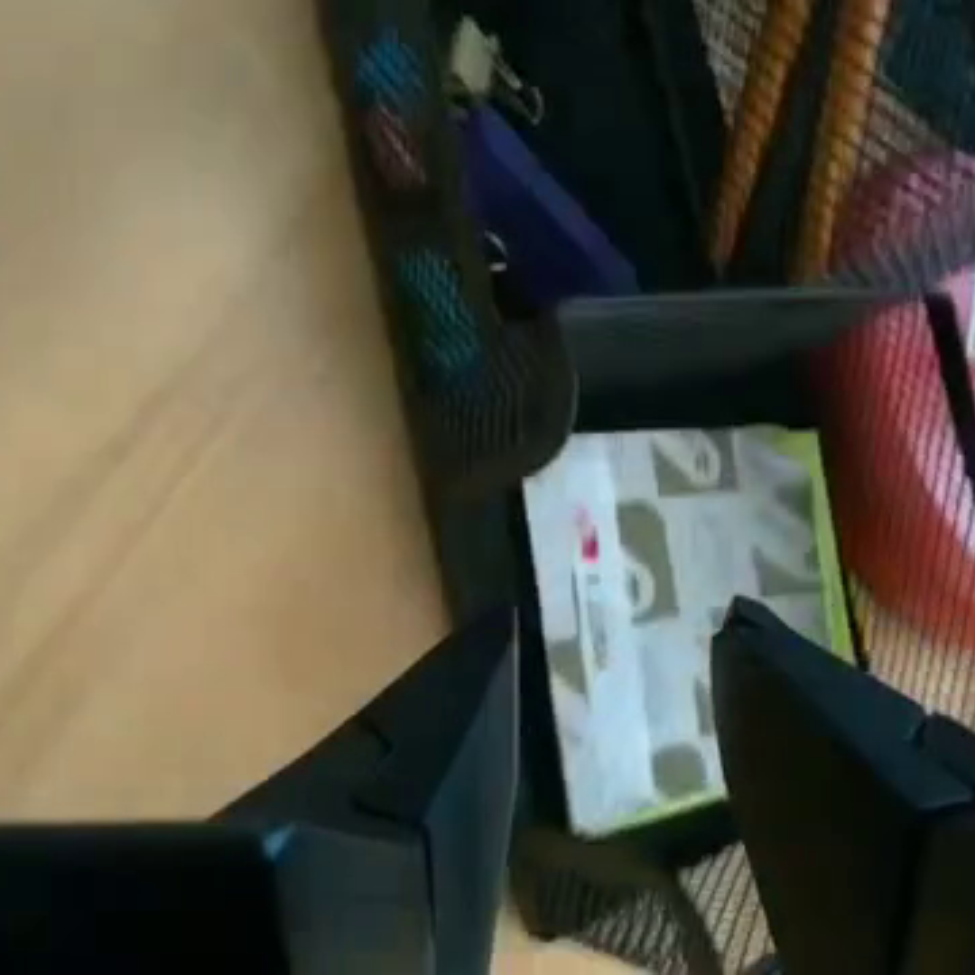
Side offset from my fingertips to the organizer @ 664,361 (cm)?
1.2 centimeters to the right.
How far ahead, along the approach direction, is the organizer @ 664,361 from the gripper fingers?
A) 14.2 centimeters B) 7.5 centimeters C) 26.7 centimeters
B) 7.5 centimeters
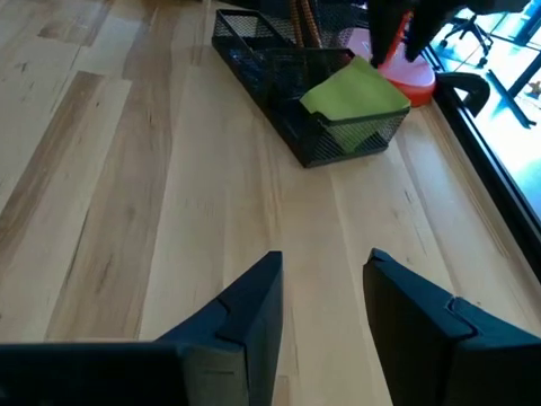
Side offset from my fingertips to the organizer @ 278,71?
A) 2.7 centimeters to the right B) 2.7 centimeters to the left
B) 2.7 centimeters to the left
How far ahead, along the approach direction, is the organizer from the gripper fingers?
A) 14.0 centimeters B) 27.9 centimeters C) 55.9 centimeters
B) 27.9 centimeters
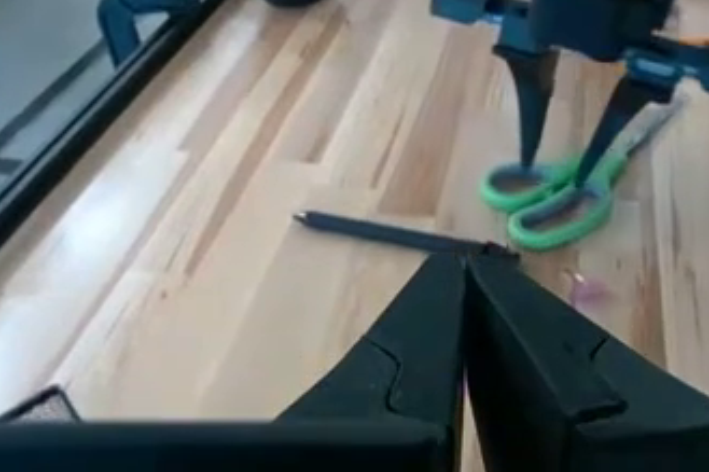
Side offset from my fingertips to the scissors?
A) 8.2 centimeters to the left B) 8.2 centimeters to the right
B) 8.2 centimeters to the right
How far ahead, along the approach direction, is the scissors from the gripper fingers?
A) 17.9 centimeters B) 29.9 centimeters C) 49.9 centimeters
B) 29.9 centimeters
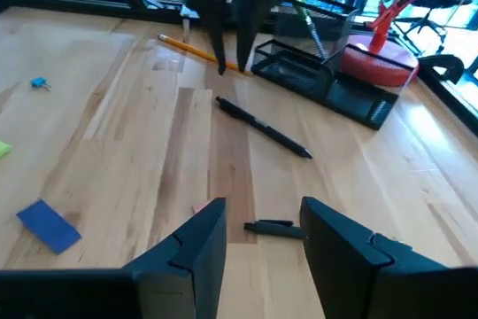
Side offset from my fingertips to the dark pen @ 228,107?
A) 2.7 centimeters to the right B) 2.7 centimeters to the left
B) 2.7 centimeters to the left
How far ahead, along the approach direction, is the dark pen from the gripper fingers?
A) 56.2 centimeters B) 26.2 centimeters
B) 26.2 centimeters
